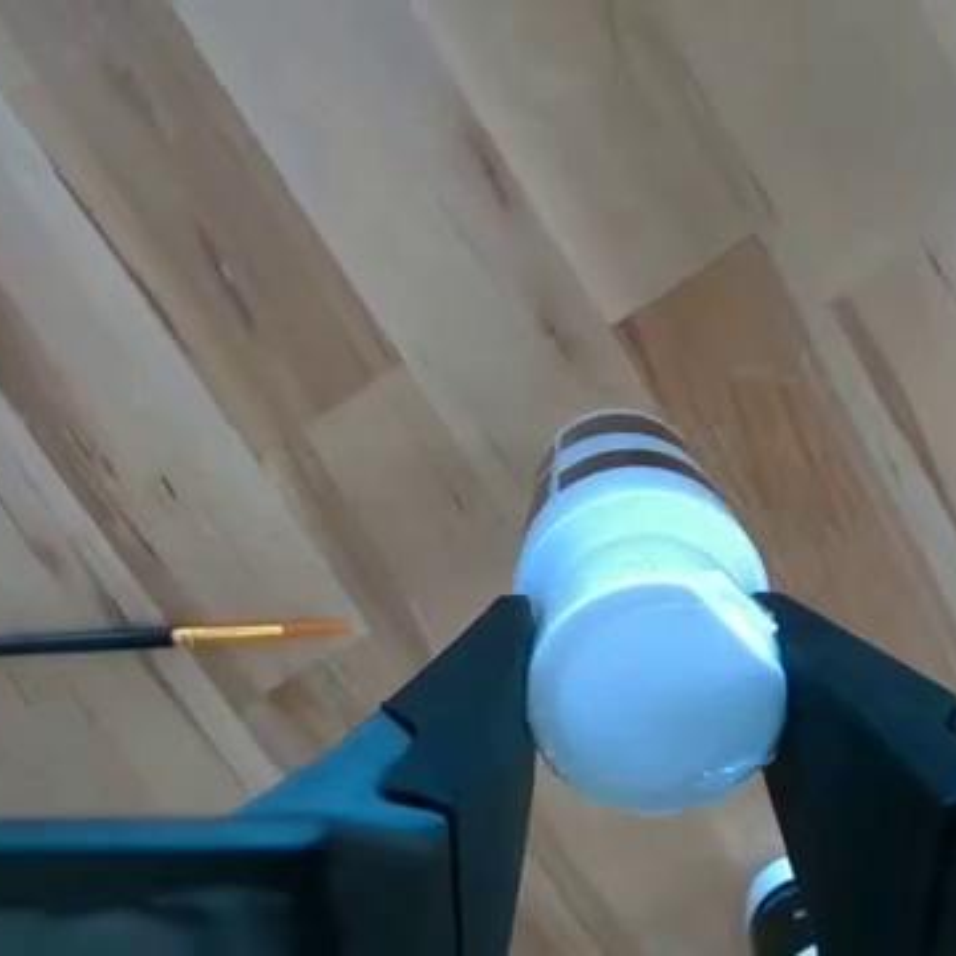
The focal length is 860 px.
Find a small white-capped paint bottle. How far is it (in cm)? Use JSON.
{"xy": [657, 678], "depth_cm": 8.7}
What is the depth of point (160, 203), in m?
0.195
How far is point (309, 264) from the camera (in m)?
0.196
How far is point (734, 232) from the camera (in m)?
0.189
